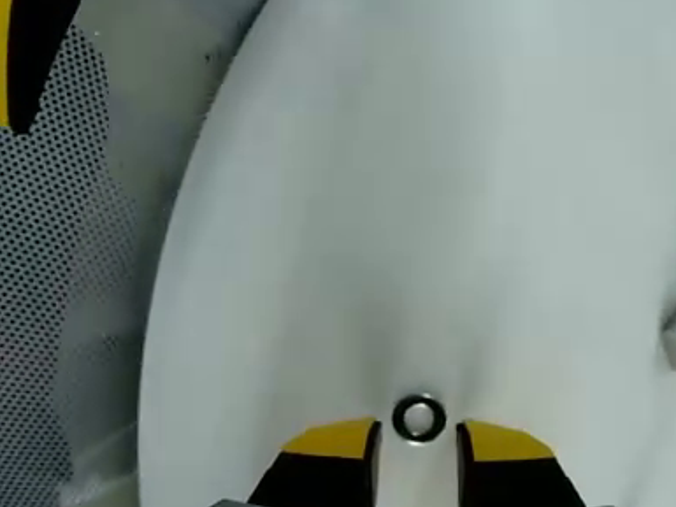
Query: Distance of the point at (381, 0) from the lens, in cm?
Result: 16.3
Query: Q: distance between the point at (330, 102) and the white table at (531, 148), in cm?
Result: 8.7
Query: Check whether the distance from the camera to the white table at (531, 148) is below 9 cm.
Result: Nope.
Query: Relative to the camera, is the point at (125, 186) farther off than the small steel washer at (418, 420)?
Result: Yep.
